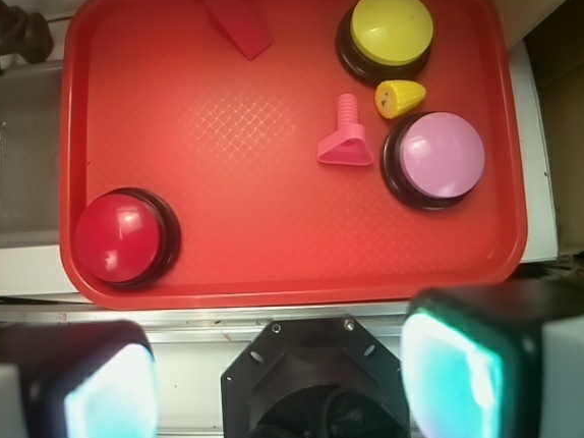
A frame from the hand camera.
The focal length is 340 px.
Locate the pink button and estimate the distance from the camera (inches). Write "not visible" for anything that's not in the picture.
(439,158), 10.6 in

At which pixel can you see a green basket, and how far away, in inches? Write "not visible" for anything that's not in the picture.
not visible

